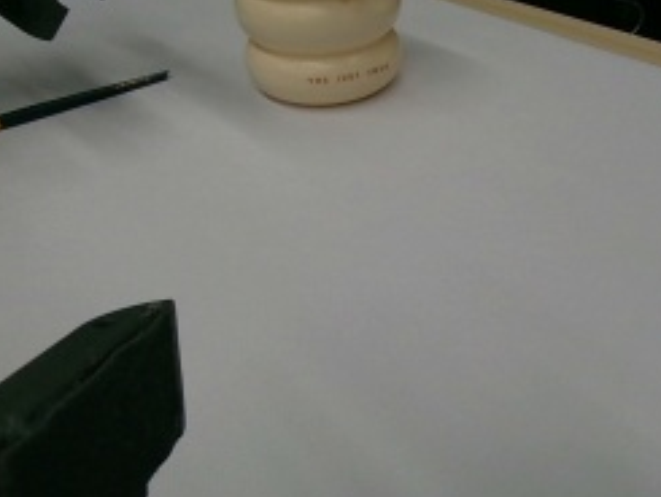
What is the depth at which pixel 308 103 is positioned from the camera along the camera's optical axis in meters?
0.379

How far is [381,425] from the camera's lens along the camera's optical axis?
19.8 cm

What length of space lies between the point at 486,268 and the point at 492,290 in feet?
0.046

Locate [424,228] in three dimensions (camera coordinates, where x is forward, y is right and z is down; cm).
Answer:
(27.7, 4.6, -1.0)

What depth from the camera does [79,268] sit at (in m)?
0.282

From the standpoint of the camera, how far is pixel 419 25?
475mm

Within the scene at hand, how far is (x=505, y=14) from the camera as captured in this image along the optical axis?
21.21 inches

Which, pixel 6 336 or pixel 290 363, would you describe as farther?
pixel 6 336

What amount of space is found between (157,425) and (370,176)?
0.802ft

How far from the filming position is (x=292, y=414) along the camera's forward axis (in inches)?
8.14

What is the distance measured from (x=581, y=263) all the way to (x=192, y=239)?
0.590ft

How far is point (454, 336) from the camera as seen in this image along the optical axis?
0.224 meters

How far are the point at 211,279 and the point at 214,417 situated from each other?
73 millimetres

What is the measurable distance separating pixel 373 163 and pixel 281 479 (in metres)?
0.187

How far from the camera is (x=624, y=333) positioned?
0.214 meters

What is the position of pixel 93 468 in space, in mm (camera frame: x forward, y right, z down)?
(69, -27, 25)

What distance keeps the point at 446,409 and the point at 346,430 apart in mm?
35

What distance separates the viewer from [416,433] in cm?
19.4

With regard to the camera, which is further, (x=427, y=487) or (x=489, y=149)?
(x=489, y=149)

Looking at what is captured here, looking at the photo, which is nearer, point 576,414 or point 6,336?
point 576,414

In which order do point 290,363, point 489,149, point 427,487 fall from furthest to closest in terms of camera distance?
point 489,149, point 290,363, point 427,487

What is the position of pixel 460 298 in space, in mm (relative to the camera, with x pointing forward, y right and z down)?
(239, 54, 21)

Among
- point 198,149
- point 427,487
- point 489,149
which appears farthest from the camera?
point 198,149
